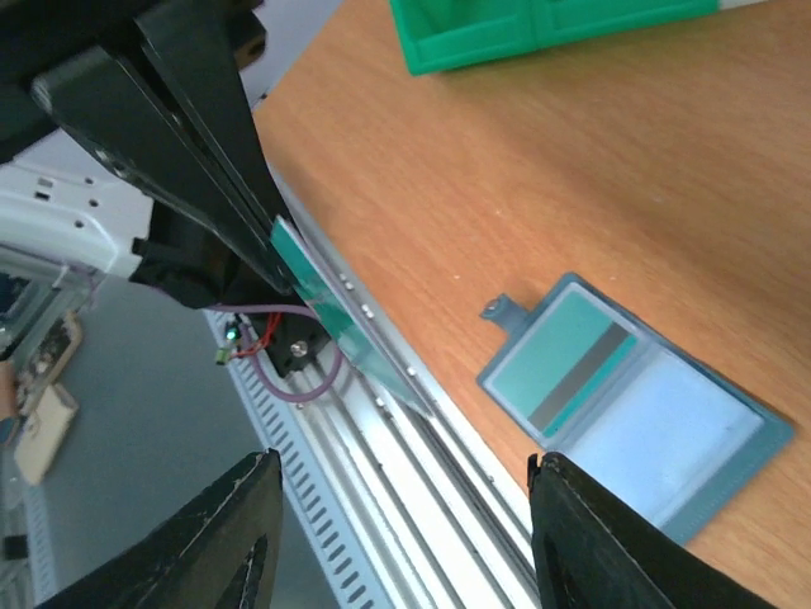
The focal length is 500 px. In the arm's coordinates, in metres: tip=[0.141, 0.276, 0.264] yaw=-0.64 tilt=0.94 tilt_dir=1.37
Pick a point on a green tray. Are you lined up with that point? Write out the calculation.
Green tray: pixel (446, 34)
Spot straight below the gripper: (619, 485)
Error right in the picture ≈ -0.075 m
Error up in the picture ≈ 0.354 m
Picture right, in the arm's axes = (cos(yaw), sin(yaw)) = (cos(-0.64), sin(-0.64)) = (0.802, -0.597)
Picture up, in the arm's axes = (-sin(yaw), cos(yaw)) = (0.597, 0.802)
Move = error right × picture right + error up × picture up = -0.075 × (0.802, -0.597) + 0.354 × (0.597, 0.802) = (0.151, 0.329) m
Target = tip + move = (0.141, 0.276) + (0.151, 0.329) = (0.292, 0.605) m
Length of the move = √(0.151² + 0.329²) = 0.362 m
Lined up (within 0.02 m)? 0.362 ≥ 0.02, so no
